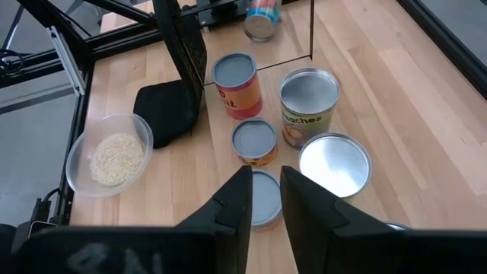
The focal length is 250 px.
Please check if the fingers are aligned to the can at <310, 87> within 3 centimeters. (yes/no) no
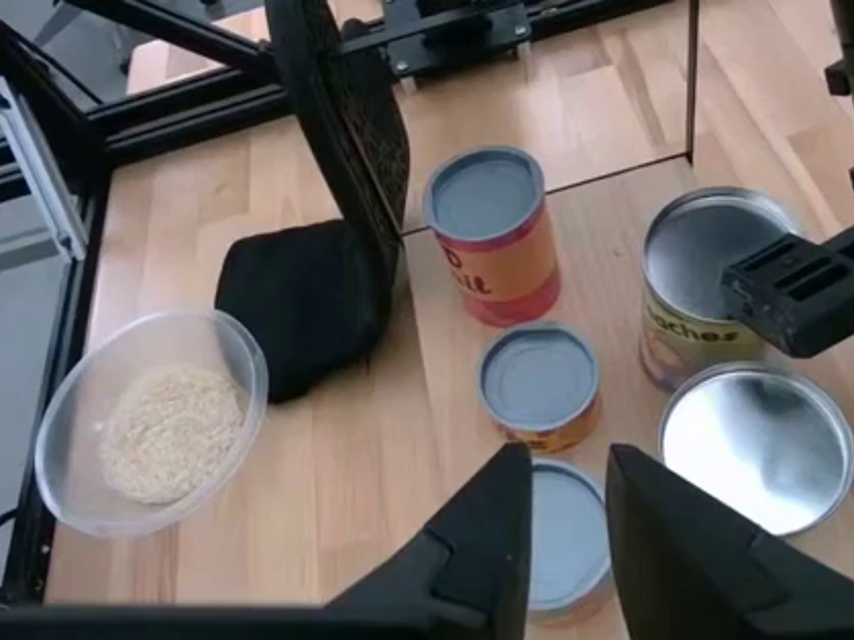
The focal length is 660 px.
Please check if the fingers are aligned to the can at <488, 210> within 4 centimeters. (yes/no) yes
